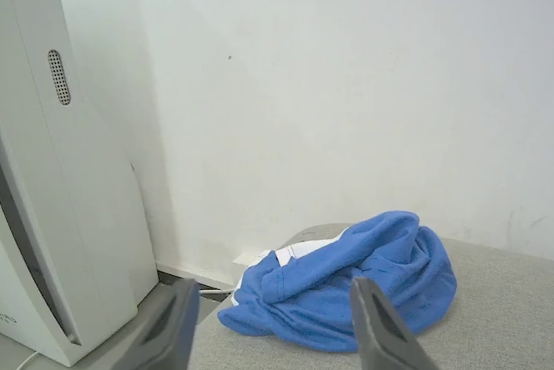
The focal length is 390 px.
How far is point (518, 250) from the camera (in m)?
0.627
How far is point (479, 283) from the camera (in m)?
0.404
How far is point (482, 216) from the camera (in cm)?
63.0
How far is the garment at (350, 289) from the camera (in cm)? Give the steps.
True span ~ 19.7 cm
Endpoints: (234, 330), (446, 256)
Apparent span = sqrt((446 - 234)**2 + (330 - 256)**2) = 225 px
Depth = focal length * true span / apparent span = 390 * 19.7 / 225 = 34.1 cm
